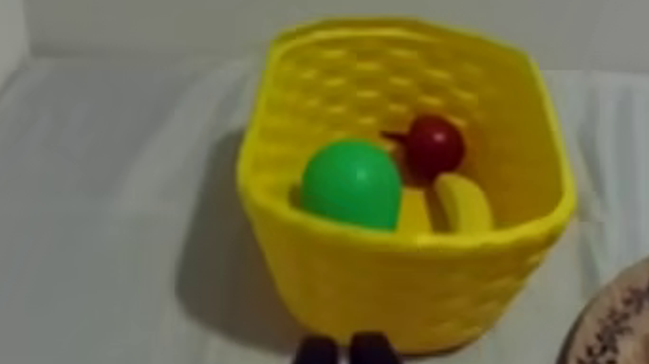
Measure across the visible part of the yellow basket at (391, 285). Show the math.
True size ≈ 18.9 cm
Opposite edges: (240, 150), (570, 223)
Size in pixels = √((570 - 240)² + (223 - 150)²) = 338 px
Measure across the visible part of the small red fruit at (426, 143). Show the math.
True size ≈ 4.5 cm
Opposite edges: (414, 121), (443, 172)
Size in pixels = √((443 - 414)² + (172 - 121)²) = 59 px
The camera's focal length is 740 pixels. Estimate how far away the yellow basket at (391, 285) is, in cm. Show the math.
Depth = focal length × true size / size in pixels = 740 × 18.9 / 338 = 41.4 cm
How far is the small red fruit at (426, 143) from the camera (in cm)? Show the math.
Depth = focal length × true size / size in pixels = 740 × 4.5 / 59 = 56.4 cm
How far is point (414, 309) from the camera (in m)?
0.41
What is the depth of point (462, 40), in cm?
53.9
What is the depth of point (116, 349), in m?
0.45
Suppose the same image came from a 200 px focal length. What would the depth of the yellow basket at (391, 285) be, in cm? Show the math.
Depth = focal length × true size / size in pixels = 200 × 18.9 / 338 = 11.2 cm
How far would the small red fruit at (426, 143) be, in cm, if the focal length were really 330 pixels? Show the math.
Depth = focal length × true size / size in pixels = 330 × 4.5 / 59 = 25.2 cm
